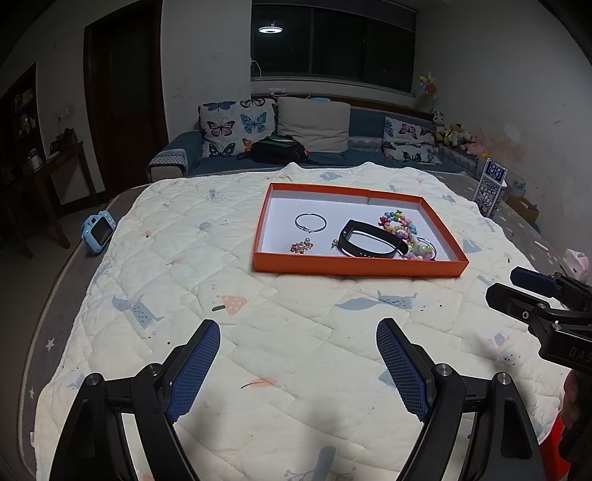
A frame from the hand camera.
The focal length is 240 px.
Work out how far the cream quilted blanket at (205, 266) is from the orange tray at (358, 267). In centimetres, please.

19.2

Estimate the distance between the camera and the cream quilted blanket at (205, 266). In centimetres, please.

28.7

Give me the range from the camera to the orange tray at (358, 267). In centimetres, please.

27.3

What distance separates point (300, 457) from point (234, 287)? In centimetres, please.

19.3

I'm trying to tell which is farther from the camera, point (404, 319) or point (164, 194).

point (164, 194)

Tell me how far into the scene point (234, 287) sits, measured from the camera. In centimetres, please.

26.2

